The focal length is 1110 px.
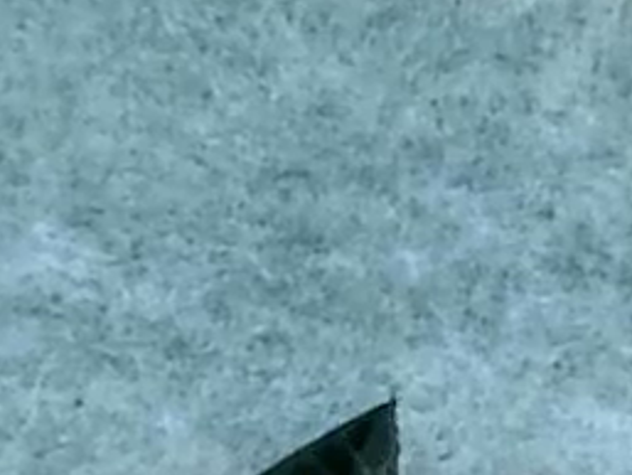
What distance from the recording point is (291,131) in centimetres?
11.8

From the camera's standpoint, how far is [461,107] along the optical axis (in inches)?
4.54

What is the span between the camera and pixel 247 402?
4.92 inches

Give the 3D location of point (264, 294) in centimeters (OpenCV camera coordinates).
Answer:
(-0.6, 0.6, 12.2)

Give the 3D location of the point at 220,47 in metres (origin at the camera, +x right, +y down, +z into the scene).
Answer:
(-0.010, -0.019, 0.118)

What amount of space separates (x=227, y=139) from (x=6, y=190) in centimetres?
2.4

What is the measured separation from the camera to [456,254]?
0.119 meters

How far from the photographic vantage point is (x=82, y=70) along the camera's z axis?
12.0 centimetres

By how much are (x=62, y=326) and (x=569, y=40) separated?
2.47 inches

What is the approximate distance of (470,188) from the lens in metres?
0.117

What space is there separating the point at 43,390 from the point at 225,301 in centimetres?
2.3

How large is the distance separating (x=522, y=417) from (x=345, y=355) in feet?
0.069

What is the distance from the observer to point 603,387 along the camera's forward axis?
0.392 feet

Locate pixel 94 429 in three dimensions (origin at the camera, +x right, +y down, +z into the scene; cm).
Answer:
(-2.5, 2.1, 12.8)

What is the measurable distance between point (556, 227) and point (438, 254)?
1.3cm

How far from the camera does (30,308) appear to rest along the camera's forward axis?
126mm

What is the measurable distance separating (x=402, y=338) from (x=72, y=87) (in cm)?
4.3

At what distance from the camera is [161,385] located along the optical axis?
126 millimetres
